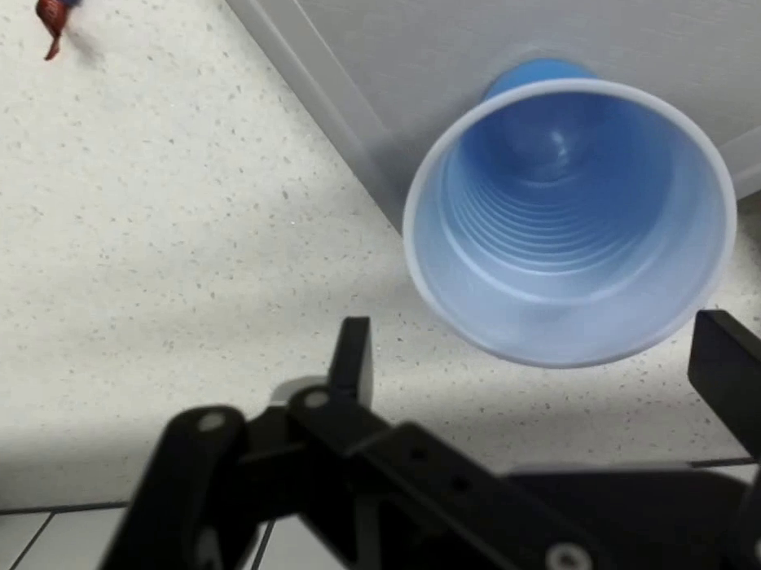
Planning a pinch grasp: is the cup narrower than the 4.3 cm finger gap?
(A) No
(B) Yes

A

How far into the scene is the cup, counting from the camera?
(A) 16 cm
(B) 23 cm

B

